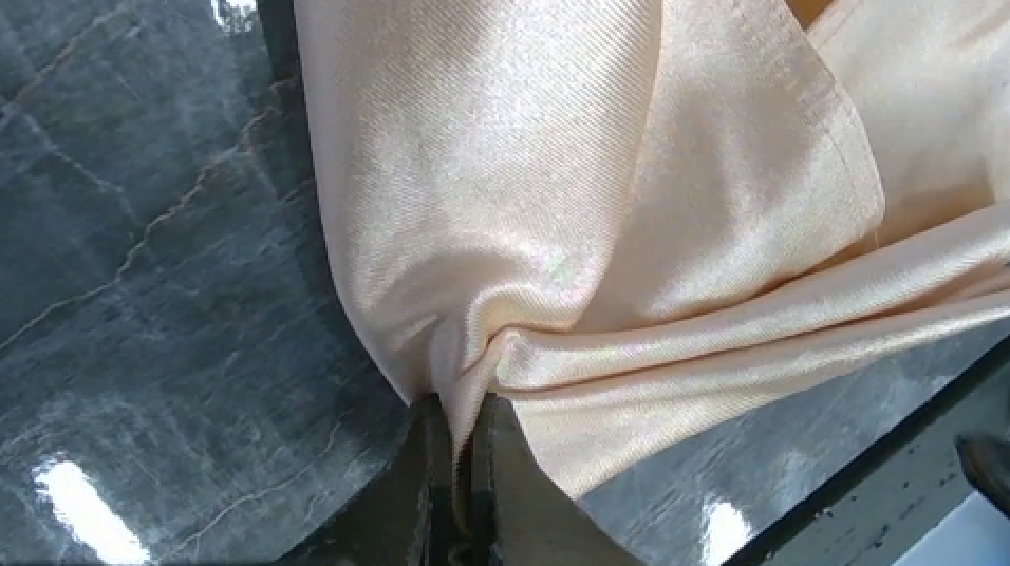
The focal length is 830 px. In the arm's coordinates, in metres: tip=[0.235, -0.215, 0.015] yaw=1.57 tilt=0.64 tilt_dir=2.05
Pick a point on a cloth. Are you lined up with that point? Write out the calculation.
Cloth: pixel (689, 91)
Spot straight below the gripper: (437, 386)
Error right in the picture ≈ 0.056 m
Error up in the picture ≈ 0.046 m
Picture right, in the arm's axes = (cos(yaw), sin(yaw)) = (cos(1.57), sin(1.57)) = (0.001, 1.000)
Picture up, in the arm's axes = (-sin(yaw), cos(yaw)) = (-1.000, 0.001)
Move = error right × picture right + error up × picture up = 0.056 × (0.001, 1.000) + 0.046 × (-1.000, 0.001) = (-0.046, 0.056) m
Goal = tip + move = (0.235, -0.215) + (-0.046, 0.056) = (0.189, -0.159) m
Distance to move = √((-0.046)² + 0.056²) = 0.072 m
Lined up (within 0.02 m)? 0.072 ≥ 0.02, so no
